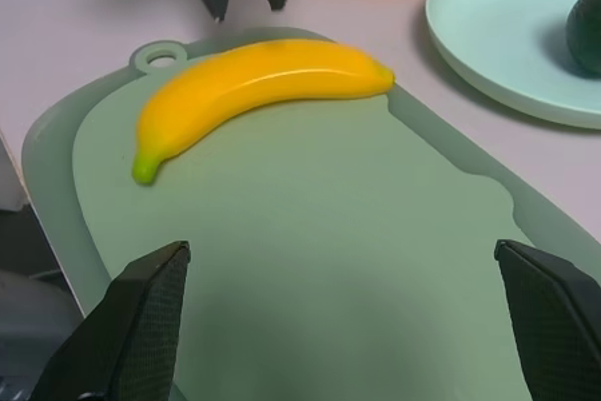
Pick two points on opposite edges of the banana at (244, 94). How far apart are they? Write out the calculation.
Physical size: about 14.3 cm
Opposite edges: (136, 137), (359, 50)
Apparent size = sqrt((359 - 136)^2 + (137 - 50)^2) = 239 px
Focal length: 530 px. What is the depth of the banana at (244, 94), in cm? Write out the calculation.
Depth = focal length * physical size / apparent size = 530 * 14.3 / 239 = 31.7 cm
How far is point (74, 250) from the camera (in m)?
0.262
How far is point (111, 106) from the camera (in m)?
0.326
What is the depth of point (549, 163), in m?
0.289
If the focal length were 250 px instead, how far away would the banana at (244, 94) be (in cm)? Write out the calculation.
Depth = focal length * physical size / apparent size = 250 * 14.3 / 239 = 15.0 cm
